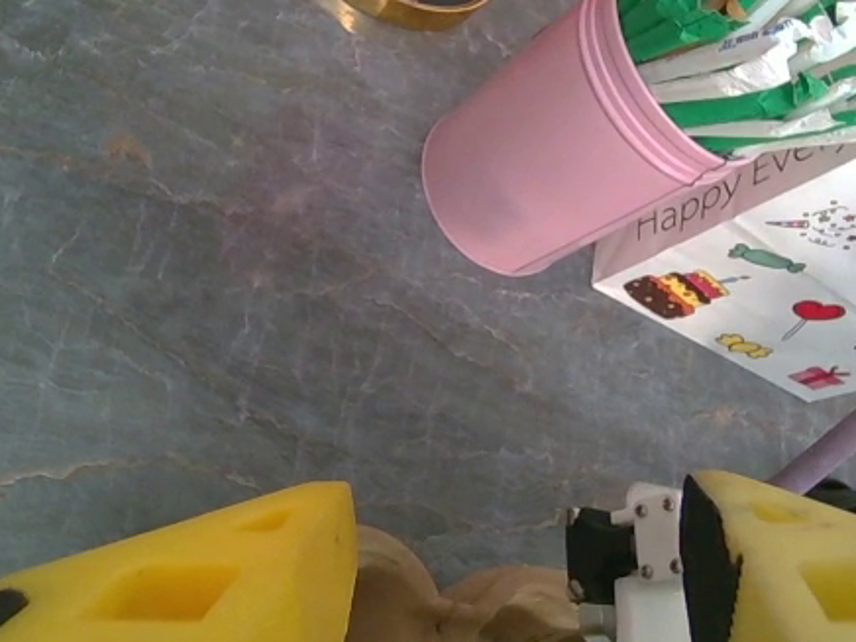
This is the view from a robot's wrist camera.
how far till the fingertips are even with the white printed paper gift bag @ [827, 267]
Measure in centimetres.
29.2
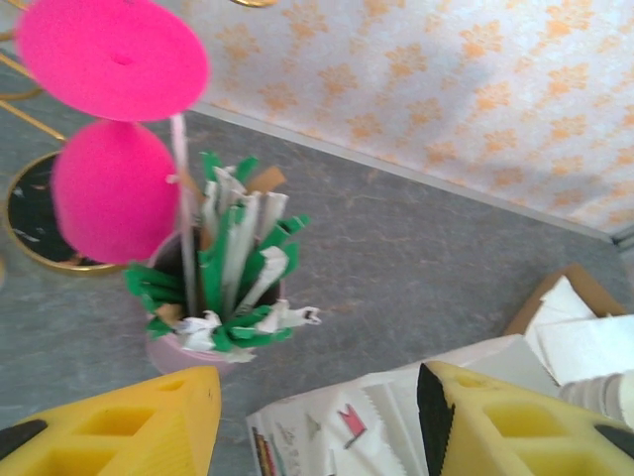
how far till the fingertips are even with the pink ball @ [115, 200]
Measure in centimetres.
14.9
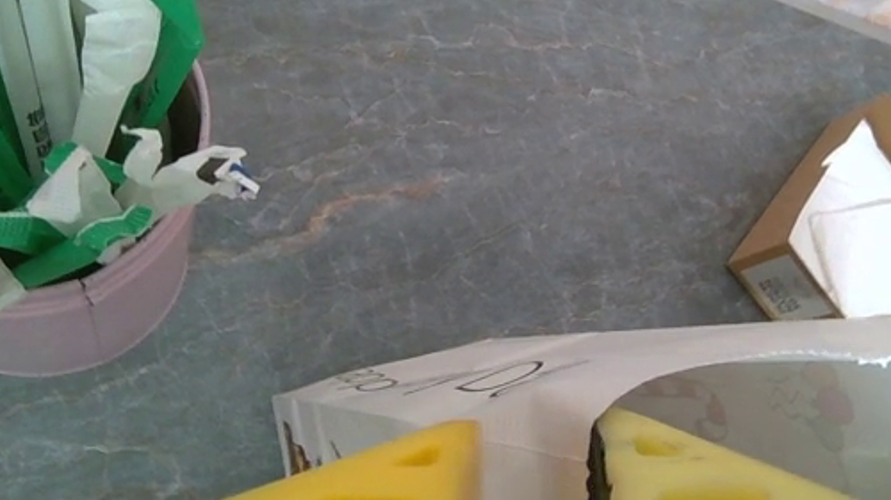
how far till the fingertips are even with the pink cup
Measure in centimetres.
9.8
